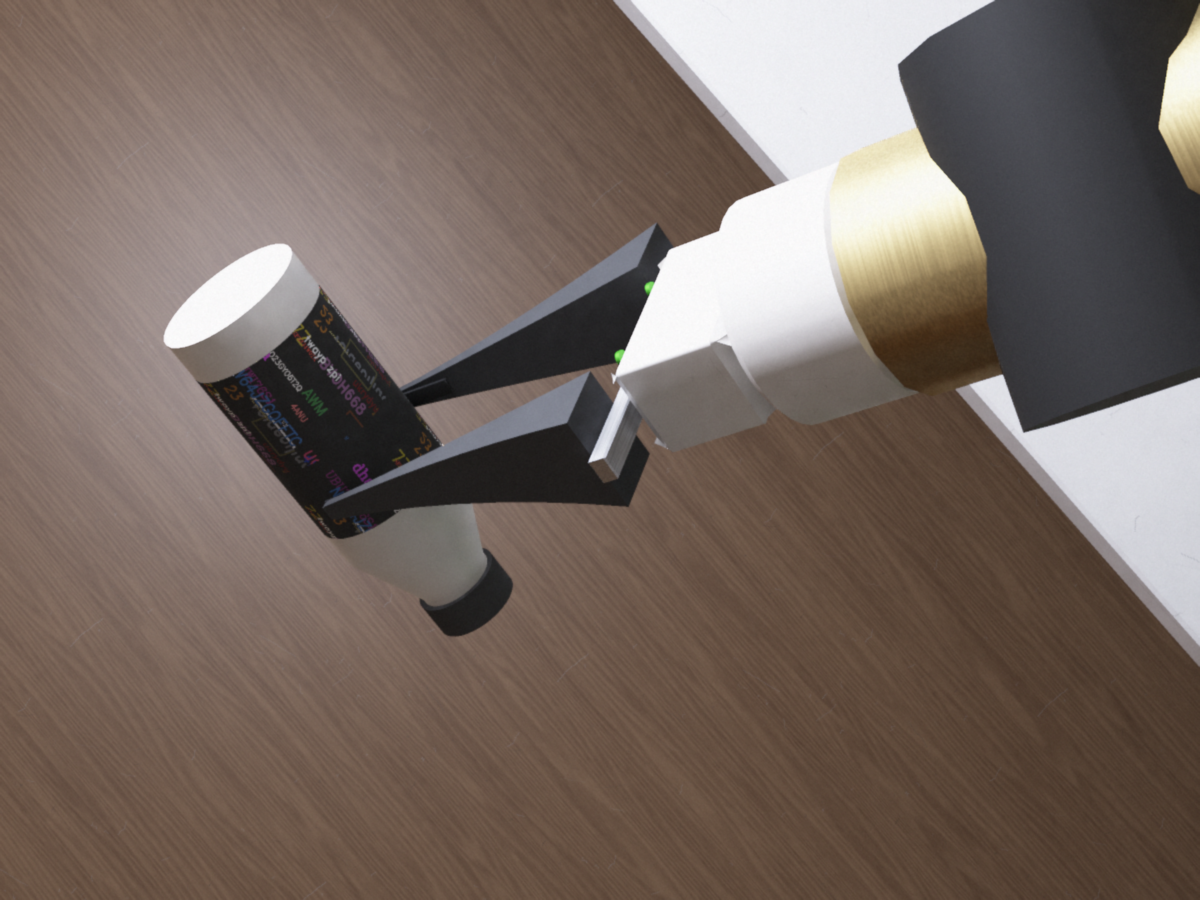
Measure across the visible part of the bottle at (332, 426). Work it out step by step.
True size ≈ 14.8 cm
Endpoints: (213, 277), (488, 621)
Size in pixels = sqrt((488 - 213)^2 + (621 - 277)^2) = 440 px
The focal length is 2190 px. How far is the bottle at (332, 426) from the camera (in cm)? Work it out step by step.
Depth = focal length * true size / size in pixels = 2190 * 14.8 / 440 = 73.7 cm
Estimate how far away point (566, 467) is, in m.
0.636
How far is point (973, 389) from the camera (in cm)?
97.9
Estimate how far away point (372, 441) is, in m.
0.699
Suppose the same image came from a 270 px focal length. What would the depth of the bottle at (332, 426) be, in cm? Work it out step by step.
Depth = focal length * true size / size in pixels = 270 * 14.8 / 440 = 9.1 cm
